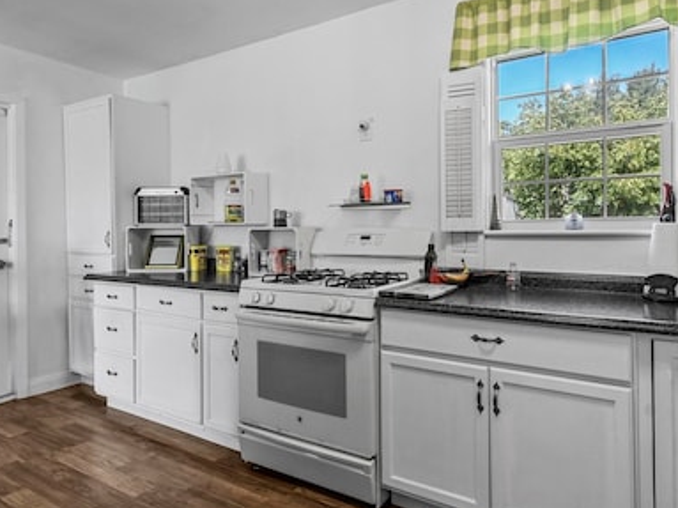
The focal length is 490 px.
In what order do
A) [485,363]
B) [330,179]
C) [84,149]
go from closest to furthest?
[485,363] → [330,179] → [84,149]

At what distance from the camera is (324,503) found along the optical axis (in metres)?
2.34

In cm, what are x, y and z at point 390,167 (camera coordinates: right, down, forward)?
(32, -53, 292)

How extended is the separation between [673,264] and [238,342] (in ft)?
7.03

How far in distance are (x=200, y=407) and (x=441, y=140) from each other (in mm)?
2101

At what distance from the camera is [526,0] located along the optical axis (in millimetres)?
2331

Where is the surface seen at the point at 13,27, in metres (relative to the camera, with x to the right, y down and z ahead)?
(-2.17, -1.53, 3.38)

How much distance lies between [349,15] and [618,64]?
164 cm

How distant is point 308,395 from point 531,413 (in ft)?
3.45

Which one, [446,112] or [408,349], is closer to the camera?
[408,349]

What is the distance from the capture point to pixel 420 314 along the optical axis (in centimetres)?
208

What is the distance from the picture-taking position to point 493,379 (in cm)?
190

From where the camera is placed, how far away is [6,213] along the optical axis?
3805mm

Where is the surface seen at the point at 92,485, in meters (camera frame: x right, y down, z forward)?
(-1.20, 1.13, 2.57)

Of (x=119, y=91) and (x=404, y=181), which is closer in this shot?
(x=404, y=181)

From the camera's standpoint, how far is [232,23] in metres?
3.25

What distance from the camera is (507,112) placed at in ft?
8.41

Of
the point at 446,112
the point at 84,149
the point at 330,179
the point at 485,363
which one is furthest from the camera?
the point at 84,149

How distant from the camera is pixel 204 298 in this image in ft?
9.78

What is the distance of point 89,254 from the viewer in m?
3.99

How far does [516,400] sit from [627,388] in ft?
1.29

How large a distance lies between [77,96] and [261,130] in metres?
1.77

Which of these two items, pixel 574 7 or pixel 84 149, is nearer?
pixel 574 7
